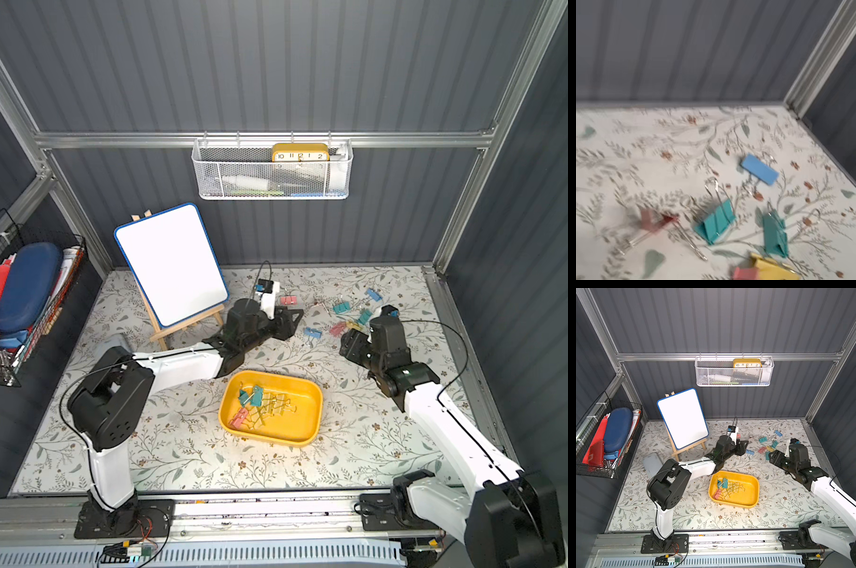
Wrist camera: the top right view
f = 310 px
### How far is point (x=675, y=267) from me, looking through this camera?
28.0 cm

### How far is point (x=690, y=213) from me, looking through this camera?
33.5 cm

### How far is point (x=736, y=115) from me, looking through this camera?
52.5 cm

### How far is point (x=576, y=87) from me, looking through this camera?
41.7 cm

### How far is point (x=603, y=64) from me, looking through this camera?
41.7 cm

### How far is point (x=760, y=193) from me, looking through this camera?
40.5 cm

